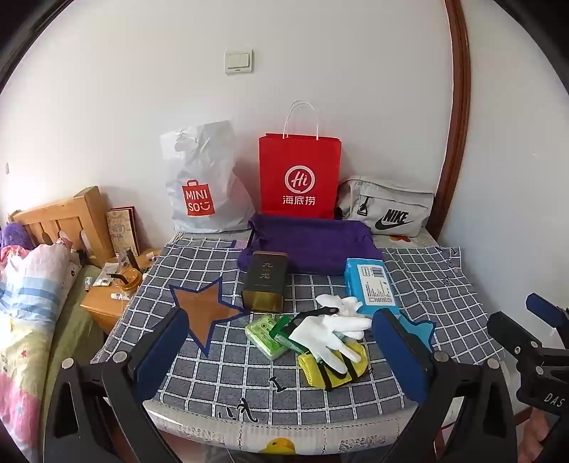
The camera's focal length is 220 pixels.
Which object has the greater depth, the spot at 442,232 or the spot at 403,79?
spot at 442,232
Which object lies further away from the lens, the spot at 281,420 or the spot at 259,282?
spot at 259,282
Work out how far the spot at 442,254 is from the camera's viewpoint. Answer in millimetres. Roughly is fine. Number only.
585
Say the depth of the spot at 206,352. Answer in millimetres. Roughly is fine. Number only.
338
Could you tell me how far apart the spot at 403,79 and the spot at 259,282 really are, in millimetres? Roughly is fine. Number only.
796
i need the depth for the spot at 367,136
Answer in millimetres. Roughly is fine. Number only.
626
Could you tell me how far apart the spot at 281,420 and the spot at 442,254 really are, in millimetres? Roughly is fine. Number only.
676
